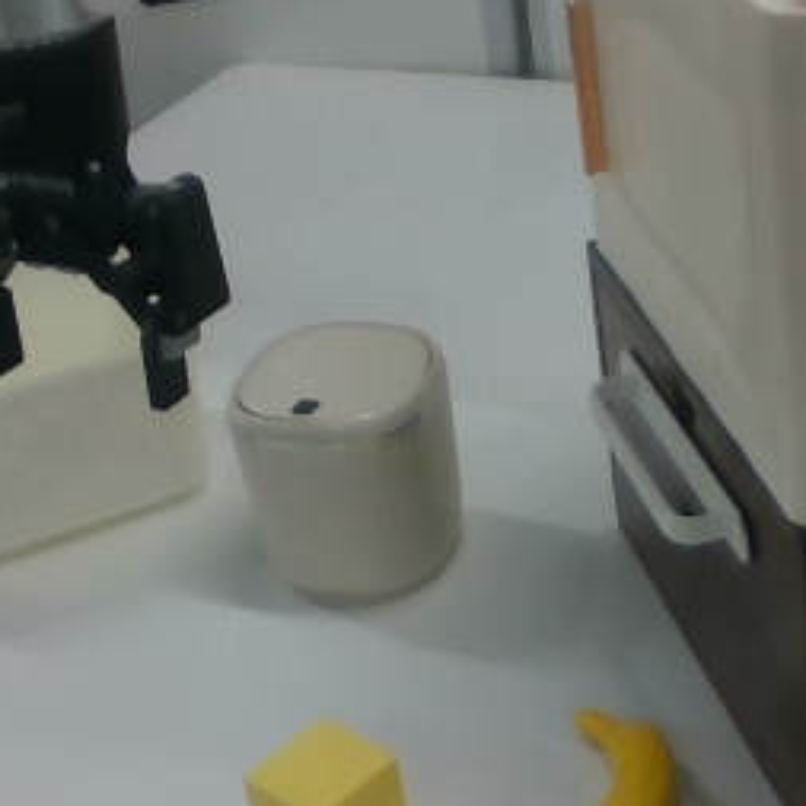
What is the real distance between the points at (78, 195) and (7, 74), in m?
0.062
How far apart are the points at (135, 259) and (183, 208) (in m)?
0.040
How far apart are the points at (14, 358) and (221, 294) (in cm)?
12.7
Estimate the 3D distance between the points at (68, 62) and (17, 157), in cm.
4.4
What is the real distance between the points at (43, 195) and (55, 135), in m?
0.043
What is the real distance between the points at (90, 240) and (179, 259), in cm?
4.3
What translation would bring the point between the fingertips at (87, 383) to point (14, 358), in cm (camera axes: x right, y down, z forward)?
-3.7, -1.3, 1.9
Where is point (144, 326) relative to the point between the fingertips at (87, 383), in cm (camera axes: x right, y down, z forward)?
3.4, -2.1, -5.1
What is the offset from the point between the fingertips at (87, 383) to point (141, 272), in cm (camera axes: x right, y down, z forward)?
3.3, -4.4, -5.0
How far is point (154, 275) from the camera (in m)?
0.829
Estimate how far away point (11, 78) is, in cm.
75.9
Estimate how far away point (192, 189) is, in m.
0.797
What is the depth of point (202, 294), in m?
0.812
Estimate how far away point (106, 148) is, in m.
0.791
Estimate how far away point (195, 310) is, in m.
0.804
